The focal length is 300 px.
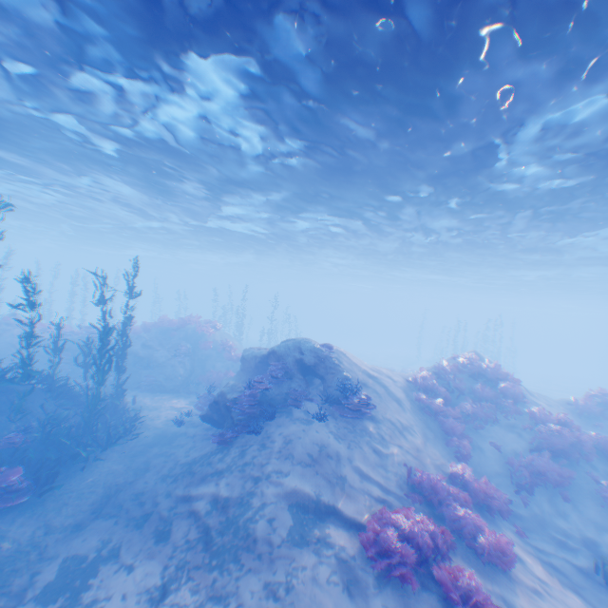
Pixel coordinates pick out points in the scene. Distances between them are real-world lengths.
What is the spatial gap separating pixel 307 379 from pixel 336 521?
5.44 meters

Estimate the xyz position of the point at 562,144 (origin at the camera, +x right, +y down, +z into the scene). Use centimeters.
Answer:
(901, -554, 1058)

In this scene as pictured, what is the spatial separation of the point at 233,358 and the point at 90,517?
43.9 ft

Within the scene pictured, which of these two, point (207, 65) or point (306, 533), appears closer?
point (306, 533)

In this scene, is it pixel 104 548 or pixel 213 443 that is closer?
pixel 104 548

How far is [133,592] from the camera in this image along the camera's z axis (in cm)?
661

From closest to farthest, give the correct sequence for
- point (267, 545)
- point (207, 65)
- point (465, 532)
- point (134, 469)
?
point (267, 545) < point (465, 532) < point (207, 65) < point (134, 469)

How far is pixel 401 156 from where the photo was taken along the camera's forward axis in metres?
12.4

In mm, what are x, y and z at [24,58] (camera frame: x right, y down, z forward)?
(-8506, -7466, 9242)

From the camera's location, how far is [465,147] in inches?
447

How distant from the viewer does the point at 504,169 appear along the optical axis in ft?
41.3

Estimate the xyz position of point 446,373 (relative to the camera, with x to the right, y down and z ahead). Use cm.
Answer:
(746, 364, 1586)

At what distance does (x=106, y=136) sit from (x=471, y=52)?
14166 millimetres

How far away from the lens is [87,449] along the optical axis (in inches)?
444

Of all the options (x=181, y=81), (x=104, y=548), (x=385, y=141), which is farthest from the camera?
(x=385, y=141)

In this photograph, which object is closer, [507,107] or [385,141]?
[507,107]

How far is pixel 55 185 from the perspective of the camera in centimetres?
2091

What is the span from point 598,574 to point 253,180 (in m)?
20.1

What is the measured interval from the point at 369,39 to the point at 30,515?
1531 centimetres

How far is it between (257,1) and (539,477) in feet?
56.7

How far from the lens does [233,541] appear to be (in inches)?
285

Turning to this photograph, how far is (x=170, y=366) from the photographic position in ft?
65.0

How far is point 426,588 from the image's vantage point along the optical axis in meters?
6.41
